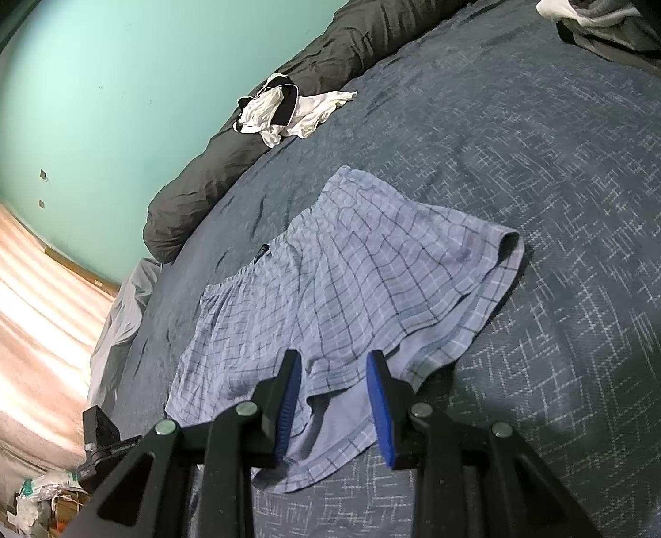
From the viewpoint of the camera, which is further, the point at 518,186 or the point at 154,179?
the point at 154,179

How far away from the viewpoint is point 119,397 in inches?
29.33

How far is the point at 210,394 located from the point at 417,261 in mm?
262

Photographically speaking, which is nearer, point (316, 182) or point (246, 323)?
point (246, 323)

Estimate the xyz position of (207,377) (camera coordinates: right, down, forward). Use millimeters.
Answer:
(-156, 134, 297)

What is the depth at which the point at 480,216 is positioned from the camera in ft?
0.515

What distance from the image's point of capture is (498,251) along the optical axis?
0.122 metres

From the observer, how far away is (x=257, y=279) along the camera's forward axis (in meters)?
0.336

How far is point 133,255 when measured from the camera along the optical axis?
1.434 meters

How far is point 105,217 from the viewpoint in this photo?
1209 mm

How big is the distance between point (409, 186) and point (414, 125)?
0.385 feet

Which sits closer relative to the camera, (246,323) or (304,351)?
(304,351)

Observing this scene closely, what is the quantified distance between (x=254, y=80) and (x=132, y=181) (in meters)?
0.821

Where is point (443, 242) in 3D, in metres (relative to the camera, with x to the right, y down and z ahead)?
(0.071, -0.018, 0.159)

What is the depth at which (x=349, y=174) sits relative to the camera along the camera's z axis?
0.294m

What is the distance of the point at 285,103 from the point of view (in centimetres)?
68.4

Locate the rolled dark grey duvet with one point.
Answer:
(335, 52)

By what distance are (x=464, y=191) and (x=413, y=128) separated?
14.9 centimetres
